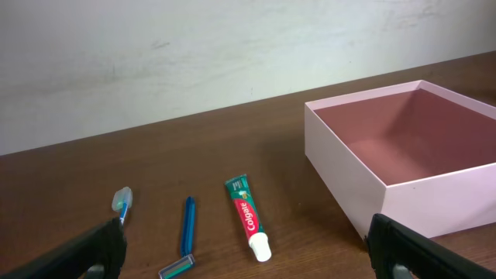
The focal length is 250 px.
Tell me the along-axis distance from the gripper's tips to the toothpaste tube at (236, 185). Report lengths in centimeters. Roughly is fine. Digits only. 22
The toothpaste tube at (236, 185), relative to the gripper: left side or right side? left
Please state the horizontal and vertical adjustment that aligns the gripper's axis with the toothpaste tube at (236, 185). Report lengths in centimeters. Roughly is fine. 2 to the left and 14 down
